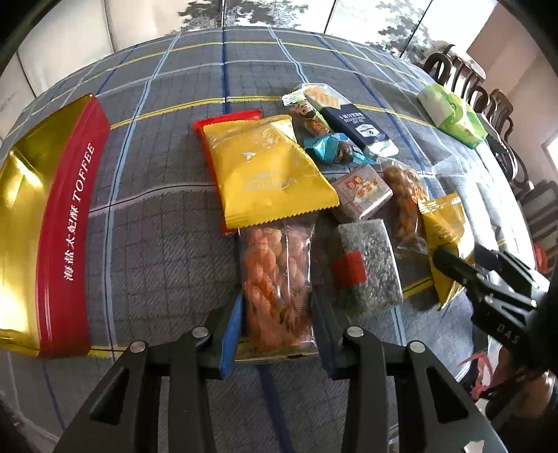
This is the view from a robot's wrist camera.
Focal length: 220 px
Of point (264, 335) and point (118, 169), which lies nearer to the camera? point (264, 335)
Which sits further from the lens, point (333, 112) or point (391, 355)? point (333, 112)
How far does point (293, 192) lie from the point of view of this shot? 126 mm
